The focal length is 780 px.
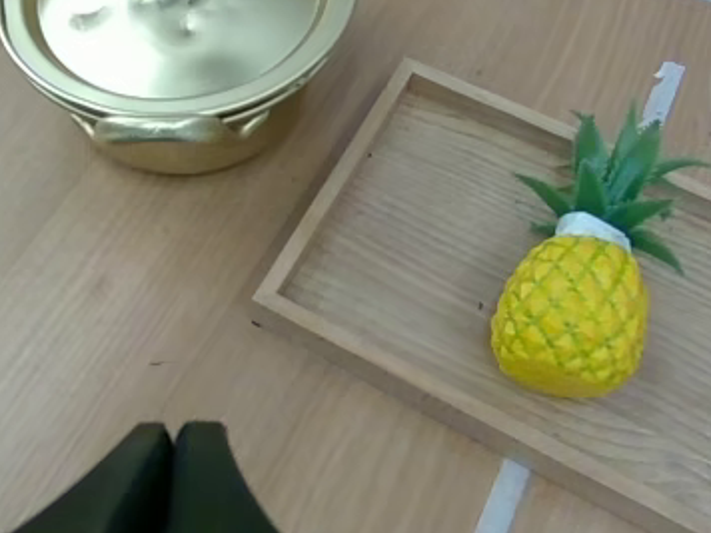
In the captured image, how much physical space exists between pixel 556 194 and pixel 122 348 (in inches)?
8.10

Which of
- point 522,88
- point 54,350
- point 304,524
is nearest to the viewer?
point 304,524

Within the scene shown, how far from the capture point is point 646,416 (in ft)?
1.152

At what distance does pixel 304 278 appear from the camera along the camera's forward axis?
0.364 metres

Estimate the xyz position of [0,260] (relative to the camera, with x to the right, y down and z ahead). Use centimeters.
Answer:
(-17.3, -0.3, 36.1)

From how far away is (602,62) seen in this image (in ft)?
1.481

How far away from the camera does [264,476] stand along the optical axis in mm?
330

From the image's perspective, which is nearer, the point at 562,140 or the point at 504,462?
the point at 504,462

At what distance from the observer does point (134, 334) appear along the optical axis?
0.352 m

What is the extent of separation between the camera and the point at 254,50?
1.113 ft

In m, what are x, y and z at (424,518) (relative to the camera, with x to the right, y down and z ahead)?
(0.028, 0.105, 0.330)

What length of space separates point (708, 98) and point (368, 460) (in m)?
0.278

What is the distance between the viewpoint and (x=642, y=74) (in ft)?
1.473

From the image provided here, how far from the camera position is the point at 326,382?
35.2 cm

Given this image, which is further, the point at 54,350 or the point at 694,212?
the point at 694,212

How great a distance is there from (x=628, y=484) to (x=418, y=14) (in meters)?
0.278

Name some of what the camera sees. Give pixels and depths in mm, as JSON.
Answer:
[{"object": "pineapple", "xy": [572, 310], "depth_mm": 306}, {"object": "tray", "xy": [380, 296], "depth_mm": 364}]

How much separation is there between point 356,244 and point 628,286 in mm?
122
